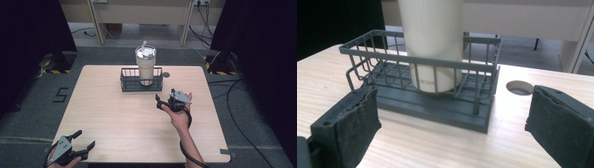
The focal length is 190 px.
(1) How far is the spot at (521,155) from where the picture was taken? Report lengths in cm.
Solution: I'd say 24.1 centimeters.
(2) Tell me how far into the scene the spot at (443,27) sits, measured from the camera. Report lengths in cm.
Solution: Roughly 22.1 centimeters from the viewpoint.
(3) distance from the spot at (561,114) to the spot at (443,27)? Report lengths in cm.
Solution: It comes to 16.9 centimeters.
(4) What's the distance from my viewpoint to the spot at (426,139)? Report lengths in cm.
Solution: Around 26.1 centimeters.
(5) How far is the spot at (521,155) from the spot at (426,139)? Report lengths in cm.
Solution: Approximately 12.3 centimeters.
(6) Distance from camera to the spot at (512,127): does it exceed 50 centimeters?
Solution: No.
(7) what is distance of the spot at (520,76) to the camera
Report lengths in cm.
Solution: It's roughly 39.4 centimeters from the lens.
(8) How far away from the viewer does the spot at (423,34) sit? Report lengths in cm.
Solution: 22.3 centimeters, roughly.
